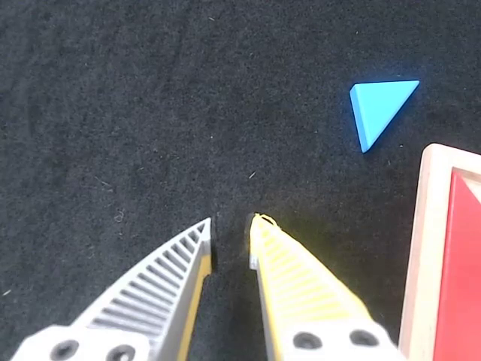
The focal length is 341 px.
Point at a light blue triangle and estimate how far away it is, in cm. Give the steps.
Location: (380, 108)
Opposite edges: (351, 86), (392, 118)
Span in pixels = sqrt((392 - 351)^2 + (118 - 86)^2) = 52 px
Real span: about 2.5 cm
Distance from the camera = focal length * real span / span in pixels = 341 * 2.5 / 52 = 16.4 cm
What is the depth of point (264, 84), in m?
0.176
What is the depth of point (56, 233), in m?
0.151
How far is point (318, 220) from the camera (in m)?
0.156
